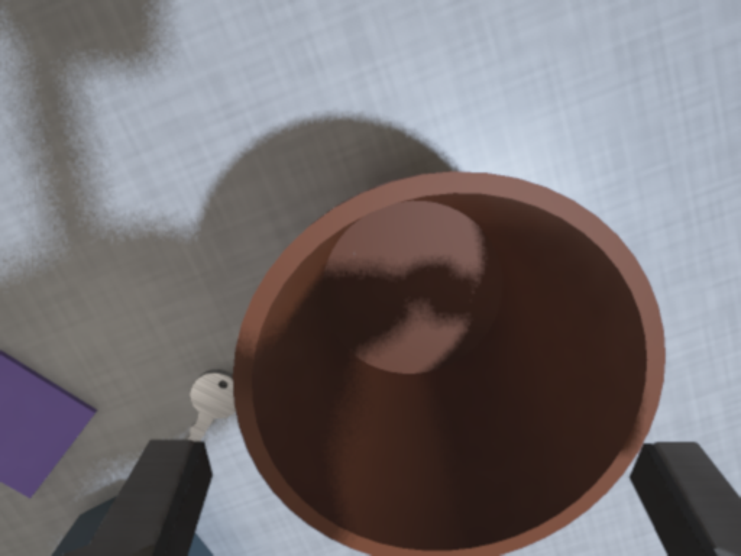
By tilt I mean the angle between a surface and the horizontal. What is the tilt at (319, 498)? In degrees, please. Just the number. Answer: 85
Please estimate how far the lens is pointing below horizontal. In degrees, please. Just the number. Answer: 73
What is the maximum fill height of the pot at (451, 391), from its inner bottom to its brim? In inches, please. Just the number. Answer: 3.1
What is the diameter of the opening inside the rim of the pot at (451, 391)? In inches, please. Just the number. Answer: 3.8
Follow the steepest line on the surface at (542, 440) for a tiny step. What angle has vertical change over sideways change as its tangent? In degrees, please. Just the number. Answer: 82
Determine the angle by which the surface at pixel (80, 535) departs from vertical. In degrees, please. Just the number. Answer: 0
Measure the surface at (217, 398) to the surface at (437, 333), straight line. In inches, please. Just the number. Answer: 3.7
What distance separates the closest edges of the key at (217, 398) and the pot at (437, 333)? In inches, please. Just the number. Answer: 1.6
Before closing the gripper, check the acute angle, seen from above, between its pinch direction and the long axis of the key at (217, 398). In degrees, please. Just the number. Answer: 68
